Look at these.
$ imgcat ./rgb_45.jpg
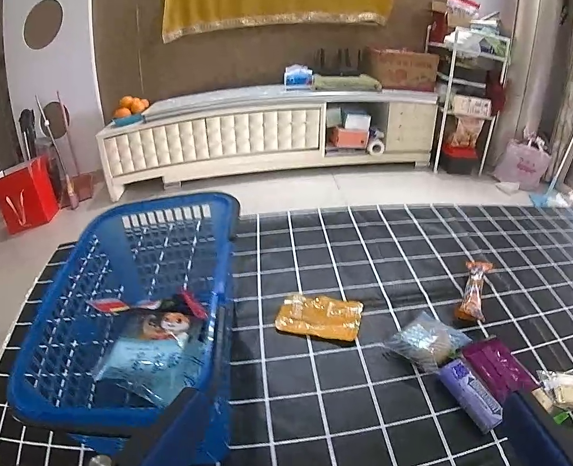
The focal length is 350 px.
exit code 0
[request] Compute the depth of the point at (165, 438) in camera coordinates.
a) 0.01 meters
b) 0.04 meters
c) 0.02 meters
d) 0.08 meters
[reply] d
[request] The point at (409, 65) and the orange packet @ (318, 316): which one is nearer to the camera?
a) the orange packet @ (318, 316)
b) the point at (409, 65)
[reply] a
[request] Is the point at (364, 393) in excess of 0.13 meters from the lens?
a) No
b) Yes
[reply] b
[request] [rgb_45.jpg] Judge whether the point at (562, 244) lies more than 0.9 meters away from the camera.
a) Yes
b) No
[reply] b
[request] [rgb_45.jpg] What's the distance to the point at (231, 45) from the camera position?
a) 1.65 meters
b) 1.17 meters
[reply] a
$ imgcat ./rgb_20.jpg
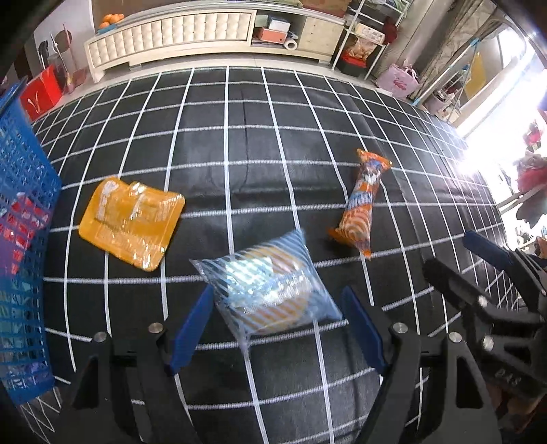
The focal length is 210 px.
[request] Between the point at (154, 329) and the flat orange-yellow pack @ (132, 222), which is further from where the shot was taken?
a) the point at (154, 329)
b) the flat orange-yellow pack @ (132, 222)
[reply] b
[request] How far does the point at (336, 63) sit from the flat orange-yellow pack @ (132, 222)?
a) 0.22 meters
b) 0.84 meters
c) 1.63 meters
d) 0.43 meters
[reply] c
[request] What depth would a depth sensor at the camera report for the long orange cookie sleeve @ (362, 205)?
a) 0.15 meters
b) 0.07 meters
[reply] a
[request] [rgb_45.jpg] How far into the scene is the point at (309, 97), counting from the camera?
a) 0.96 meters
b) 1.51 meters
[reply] b
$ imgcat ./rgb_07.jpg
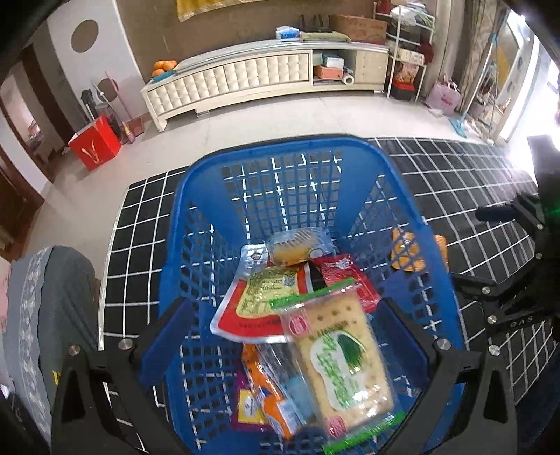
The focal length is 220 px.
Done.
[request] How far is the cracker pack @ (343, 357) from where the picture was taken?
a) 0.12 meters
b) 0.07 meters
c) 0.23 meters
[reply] a
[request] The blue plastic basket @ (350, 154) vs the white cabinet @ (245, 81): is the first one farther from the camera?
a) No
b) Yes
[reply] a
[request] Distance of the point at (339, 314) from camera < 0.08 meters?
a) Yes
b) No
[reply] b
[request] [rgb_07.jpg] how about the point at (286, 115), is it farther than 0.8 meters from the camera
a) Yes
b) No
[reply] a
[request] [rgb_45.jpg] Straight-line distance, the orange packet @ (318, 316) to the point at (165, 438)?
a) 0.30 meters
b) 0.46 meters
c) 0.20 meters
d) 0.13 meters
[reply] a
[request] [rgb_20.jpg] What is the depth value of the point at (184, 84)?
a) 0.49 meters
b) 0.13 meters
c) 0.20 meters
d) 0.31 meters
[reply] c
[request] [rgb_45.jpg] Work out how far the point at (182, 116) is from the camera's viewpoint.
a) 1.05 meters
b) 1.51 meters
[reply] b
